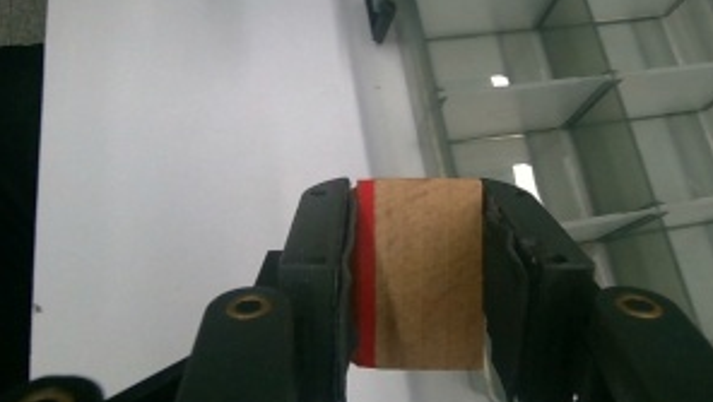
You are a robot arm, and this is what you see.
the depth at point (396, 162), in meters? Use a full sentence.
Point (396, 162) is at a depth of 0.208 meters.
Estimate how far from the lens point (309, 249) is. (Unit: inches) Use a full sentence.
From where the picture was taken, point (309, 249) is about 2.8 inches away.
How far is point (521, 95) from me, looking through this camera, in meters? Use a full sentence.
The depth of point (521, 95) is 0.179 meters.
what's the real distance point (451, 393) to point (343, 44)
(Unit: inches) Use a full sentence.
The distance separating point (451, 393) and point (343, 44) is roughly 5.7 inches.
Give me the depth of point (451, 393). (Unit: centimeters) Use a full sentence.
The range from the camera to point (451, 393) is 18.4 centimeters.
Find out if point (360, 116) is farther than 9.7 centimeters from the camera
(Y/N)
Y.
